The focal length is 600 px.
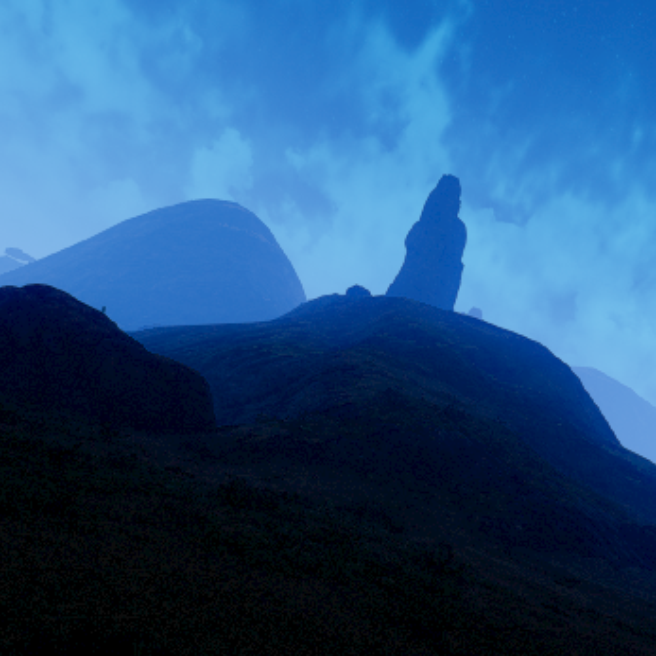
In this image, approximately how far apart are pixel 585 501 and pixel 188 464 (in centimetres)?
2548

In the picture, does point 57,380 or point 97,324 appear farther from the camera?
point 97,324

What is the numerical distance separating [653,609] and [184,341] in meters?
58.9

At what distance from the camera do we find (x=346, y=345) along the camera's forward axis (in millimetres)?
66248

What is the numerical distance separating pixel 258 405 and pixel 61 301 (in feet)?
64.8

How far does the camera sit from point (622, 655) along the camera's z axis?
9.31m

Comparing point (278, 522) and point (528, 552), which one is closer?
point (278, 522)

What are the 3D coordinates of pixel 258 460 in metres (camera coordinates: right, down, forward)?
(-2.84, 5.33, 24.32)

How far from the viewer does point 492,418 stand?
48353 mm

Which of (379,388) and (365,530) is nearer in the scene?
(365,530)

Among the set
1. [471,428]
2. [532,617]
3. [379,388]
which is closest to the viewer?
[532,617]

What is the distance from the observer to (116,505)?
9464 mm

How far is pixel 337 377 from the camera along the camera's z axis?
43243 millimetres

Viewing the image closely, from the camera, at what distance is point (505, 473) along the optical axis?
31.9 metres

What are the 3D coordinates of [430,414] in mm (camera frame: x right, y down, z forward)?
(5887, 4971, 34344)

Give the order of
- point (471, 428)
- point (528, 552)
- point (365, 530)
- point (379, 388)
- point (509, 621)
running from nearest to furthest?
point (509, 621) < point (365, 530) < point (528, 552) < point (471, 428) < point (379, 388)

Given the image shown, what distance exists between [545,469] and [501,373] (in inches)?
1178

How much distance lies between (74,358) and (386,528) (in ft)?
50.7

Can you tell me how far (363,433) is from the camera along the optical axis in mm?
29611

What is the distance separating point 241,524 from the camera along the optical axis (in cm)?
1072

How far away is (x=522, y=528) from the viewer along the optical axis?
1043 inches

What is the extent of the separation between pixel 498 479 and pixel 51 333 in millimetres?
22094

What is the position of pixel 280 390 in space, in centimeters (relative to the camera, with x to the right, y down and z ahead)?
(-356, 472, 4608)
